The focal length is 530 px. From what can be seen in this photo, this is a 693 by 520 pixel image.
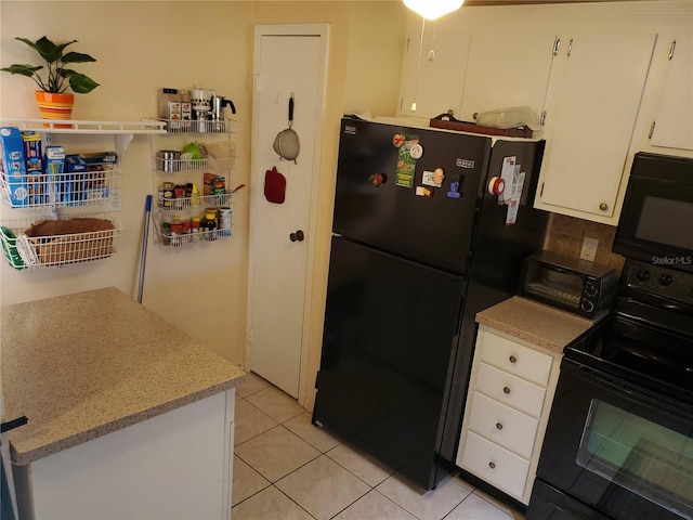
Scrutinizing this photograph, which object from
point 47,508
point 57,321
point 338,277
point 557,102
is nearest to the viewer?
point 47,508

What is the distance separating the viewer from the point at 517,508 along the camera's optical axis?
241cm

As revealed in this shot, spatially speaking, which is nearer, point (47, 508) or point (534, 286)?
point (47, 508)

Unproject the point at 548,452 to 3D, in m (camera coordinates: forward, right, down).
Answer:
(2.15, 0.82, 0.78)

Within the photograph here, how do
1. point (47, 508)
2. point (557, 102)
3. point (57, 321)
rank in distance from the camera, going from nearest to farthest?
1. point (47, 508)
2. point (57, 321)
3. point (557, 102)

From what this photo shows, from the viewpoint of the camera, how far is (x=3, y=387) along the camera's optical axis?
145 cm

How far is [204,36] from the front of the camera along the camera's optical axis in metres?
2.71

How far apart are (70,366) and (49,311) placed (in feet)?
1.51

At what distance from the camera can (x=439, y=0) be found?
129cm

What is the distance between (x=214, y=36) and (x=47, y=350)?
1834mm

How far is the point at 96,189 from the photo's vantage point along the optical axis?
238cm

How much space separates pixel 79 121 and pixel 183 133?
0.64 metres

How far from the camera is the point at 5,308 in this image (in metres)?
1.92

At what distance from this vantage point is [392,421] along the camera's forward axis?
253cm

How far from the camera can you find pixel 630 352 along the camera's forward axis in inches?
84.6

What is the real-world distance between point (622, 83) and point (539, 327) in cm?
101

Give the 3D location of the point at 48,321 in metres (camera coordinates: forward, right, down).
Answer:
(1.85, -1.04, 0.21)

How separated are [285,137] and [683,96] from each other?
1811 mm

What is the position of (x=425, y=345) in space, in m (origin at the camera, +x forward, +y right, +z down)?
(2.33, 0.34, 0.37)

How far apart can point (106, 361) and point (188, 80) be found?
5.36 ft

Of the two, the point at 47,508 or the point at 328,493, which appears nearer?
the point at 47,508

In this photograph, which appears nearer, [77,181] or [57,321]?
[57,321]

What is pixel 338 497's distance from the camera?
7.97 ft
